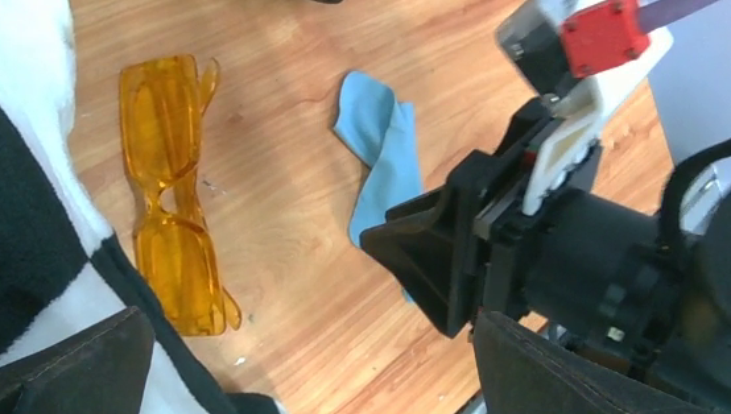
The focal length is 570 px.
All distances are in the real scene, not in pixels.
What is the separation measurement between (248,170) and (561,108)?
18.8 centimetres

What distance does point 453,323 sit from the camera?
27.5 centimetres

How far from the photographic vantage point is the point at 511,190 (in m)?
0.225

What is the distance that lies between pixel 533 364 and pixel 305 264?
0.822ft

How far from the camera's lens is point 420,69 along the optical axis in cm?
41.3

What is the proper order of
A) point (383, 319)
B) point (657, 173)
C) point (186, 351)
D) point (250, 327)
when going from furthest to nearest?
point (657, 173), point (383, 319), point (250, 327), point (186, 351)

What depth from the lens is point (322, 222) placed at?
1.183ft

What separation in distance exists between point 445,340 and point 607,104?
263 mm

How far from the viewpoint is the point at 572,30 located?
0.573 feet

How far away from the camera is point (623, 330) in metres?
0.220

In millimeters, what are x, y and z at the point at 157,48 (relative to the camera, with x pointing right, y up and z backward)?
(-113, 86, -304)

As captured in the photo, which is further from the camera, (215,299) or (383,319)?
(383,319)

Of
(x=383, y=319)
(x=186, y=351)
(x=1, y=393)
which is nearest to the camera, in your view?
(x=1, y=393)

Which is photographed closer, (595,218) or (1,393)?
(1,393)

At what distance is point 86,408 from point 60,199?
94 mm

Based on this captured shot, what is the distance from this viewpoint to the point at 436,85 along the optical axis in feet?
1.382

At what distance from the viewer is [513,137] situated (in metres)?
0.253

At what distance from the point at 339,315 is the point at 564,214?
0.174 meters

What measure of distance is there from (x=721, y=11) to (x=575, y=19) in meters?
0.506

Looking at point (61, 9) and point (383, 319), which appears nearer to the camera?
point (61, 9)

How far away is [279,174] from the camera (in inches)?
13.52

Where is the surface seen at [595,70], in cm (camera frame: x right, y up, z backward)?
(6.7, 4.0, -17.7)

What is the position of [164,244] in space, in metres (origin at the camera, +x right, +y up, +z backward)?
(-0.105, -0.020, -0.287)
